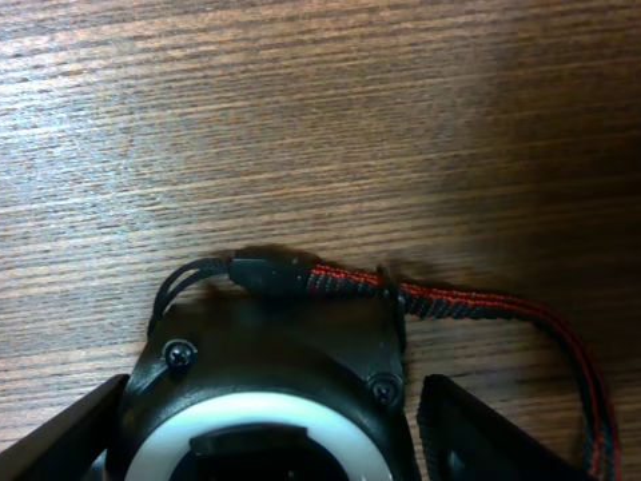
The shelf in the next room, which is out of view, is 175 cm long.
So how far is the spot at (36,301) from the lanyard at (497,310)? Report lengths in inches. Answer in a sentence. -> The actual distance between the spot at (36,301) and the lanyard at (497,310) is close to 4.1 inches.
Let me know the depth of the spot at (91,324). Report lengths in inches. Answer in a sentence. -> The estimated depth of the spot at (91,324) from the camera is 3.8 inches.
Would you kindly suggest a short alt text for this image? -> Black device with woven strap over wood-grain surface
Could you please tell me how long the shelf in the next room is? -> 175 cm
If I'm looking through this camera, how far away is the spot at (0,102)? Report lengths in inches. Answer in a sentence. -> Seen from the camera, the spot at (0,102) lies at a depth of 3.3 inches.
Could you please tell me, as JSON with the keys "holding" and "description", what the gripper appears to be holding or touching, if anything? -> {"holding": "unclear", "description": "A black rounded device with a white ring is between the dark parts at the bottom edge, but it is not clear whether it is being gripped or is part of the gripper."}
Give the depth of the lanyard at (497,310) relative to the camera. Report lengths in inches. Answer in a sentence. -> The z-distance from the camera to the lanyard at (497,310) is 4.0 inches.
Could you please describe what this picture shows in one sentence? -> A black device with a white ring and visible screws sits at the bottom of the view, with a red-and-black woven strap attached, above a brown wood-grain surface.
